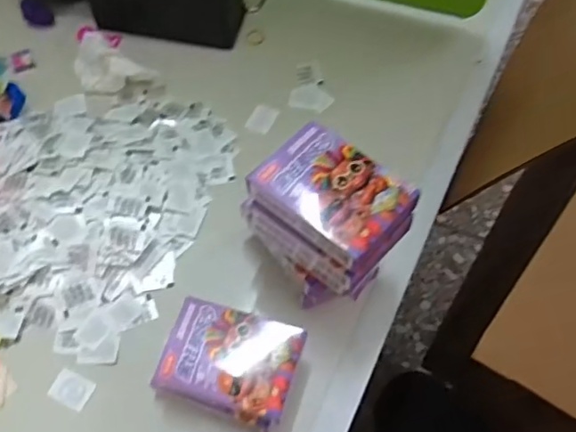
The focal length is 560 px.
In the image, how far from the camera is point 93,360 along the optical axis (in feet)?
1.36

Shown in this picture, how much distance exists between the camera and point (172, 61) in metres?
0.59

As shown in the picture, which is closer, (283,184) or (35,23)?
(283,184)

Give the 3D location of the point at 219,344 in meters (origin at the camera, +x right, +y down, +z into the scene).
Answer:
(-0.049, 0.090, 0.377)

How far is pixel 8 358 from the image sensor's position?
1.345ft

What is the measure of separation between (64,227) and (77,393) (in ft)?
0.44

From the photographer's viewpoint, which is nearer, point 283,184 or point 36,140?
point 283,184

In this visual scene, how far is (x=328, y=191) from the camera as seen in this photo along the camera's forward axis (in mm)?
364

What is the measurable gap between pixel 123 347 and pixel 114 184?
138 mm

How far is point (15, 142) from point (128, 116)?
0.10 m

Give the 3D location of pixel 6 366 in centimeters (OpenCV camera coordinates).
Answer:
(-21.9, 11.7, 40.7)

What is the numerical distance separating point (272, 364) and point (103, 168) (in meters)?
0.23

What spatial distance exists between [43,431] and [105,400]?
50 millimetres

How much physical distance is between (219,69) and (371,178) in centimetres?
27.5

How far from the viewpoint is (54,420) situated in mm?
388

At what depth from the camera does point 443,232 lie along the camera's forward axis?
122.8 centimetres

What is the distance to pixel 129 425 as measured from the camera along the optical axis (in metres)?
0.39

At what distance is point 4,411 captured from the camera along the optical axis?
390 millimetres

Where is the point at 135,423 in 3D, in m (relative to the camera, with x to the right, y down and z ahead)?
(-0.114, 0.155, 0.390)

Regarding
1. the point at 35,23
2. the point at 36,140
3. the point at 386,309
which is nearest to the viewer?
the point at 386,309

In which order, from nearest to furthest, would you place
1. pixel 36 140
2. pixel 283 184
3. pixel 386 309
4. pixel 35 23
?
pixel 283 184 → pixel 386 309 → pixel 36 140 → pixel 35 23

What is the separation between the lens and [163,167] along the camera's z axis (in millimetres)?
499
